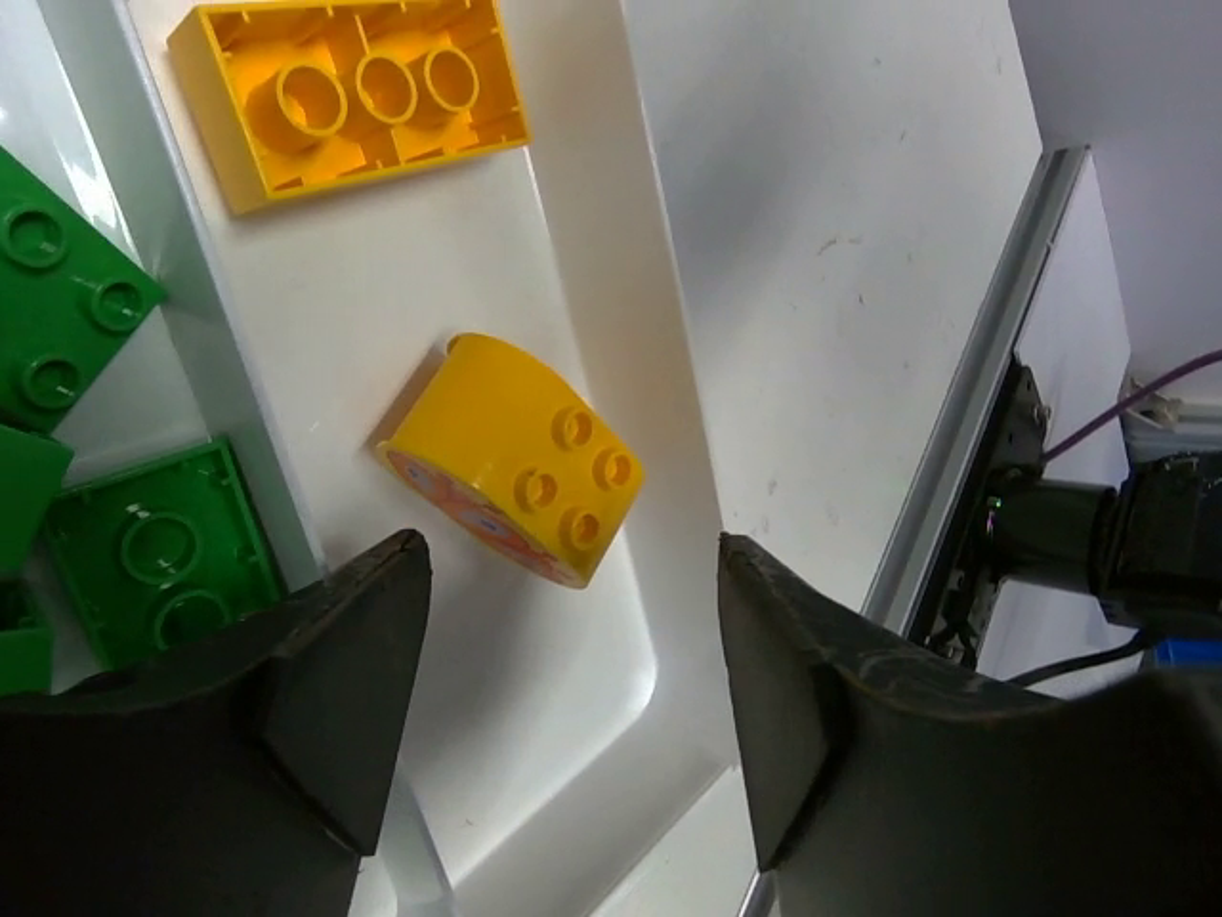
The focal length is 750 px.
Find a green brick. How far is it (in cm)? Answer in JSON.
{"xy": [35, 459], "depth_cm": 10.5}
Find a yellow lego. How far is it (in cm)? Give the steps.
Pixel: (312, 96)
Endpoints: (193, 116), (503, 41)
Size in pixels = sqrt((503 - 193)^2 + (116 - 41)^2) = 319 px
Actual size: about 6.5 cm
Distance = focal length * actual size / size in pixels = 750 * 6.5 / 319 = 15.3 cm
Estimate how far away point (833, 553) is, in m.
0.339
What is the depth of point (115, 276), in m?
0.121
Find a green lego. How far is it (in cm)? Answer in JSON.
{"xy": [159, 549], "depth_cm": 13.5}
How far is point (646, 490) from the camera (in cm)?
22.5
